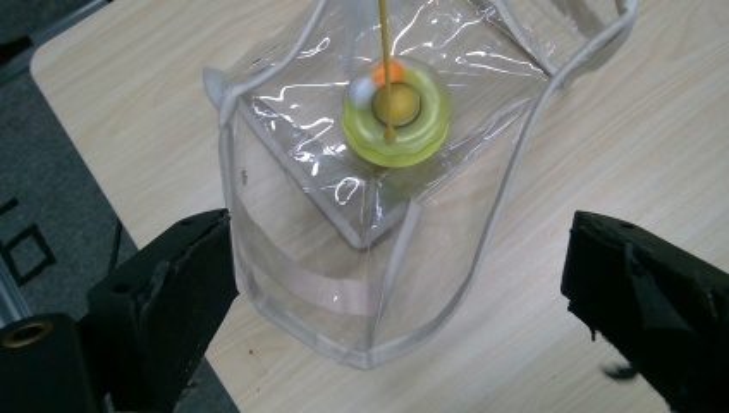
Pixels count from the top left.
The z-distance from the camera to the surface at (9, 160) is 0.969 meters.
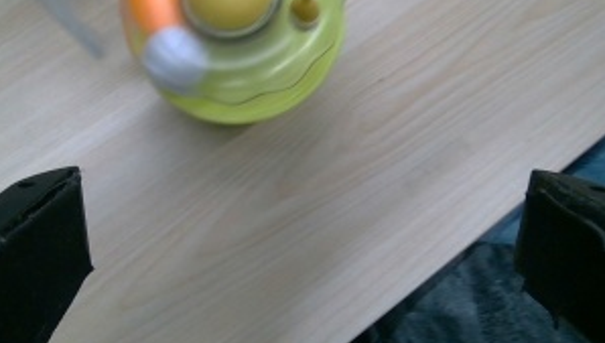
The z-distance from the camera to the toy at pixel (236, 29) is 0.155 meters.
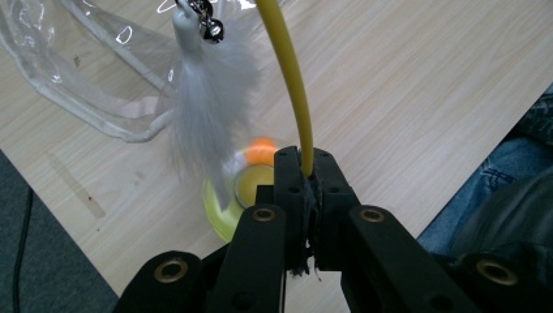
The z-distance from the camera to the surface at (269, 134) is 0.297 meters.
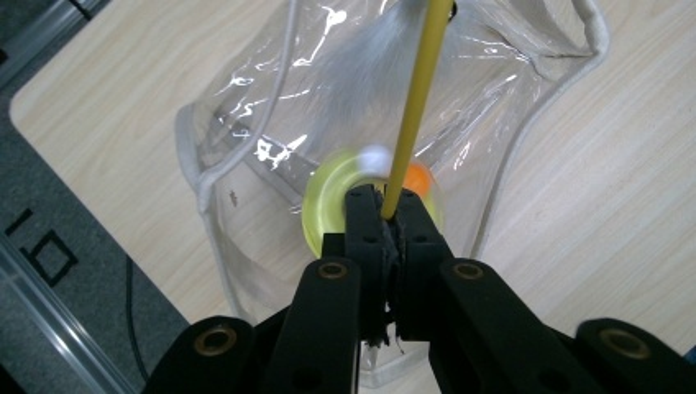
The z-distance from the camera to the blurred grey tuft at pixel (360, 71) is 0.328 meters.
